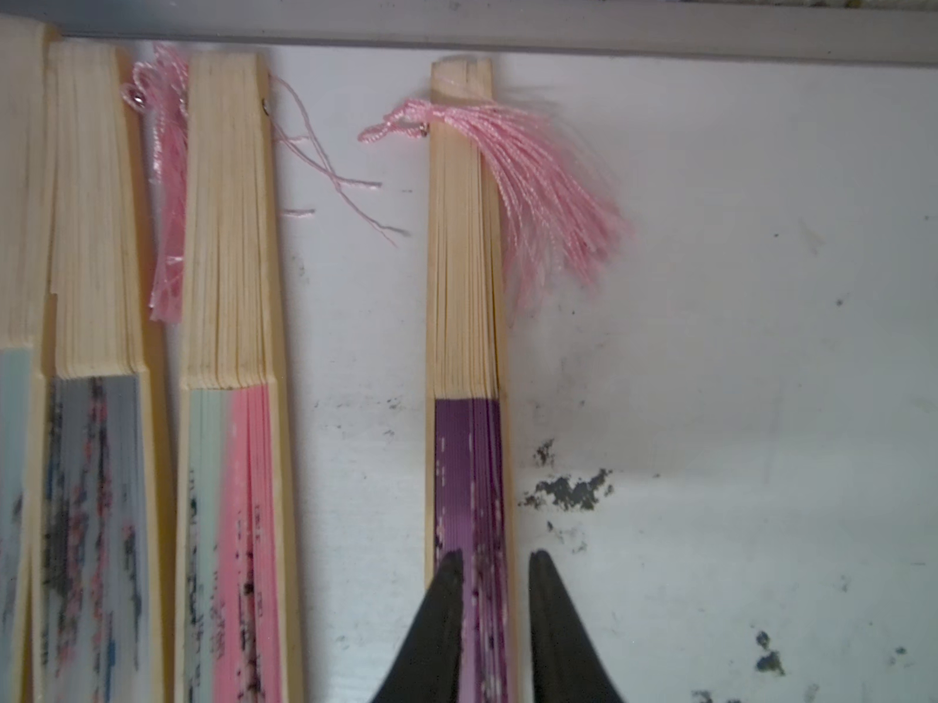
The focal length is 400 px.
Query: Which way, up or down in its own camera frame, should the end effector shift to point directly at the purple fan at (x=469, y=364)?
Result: up
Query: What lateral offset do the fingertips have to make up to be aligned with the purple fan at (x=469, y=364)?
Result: left: 0.3 inches
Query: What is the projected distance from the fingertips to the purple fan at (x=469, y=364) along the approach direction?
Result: ~1.7 inches
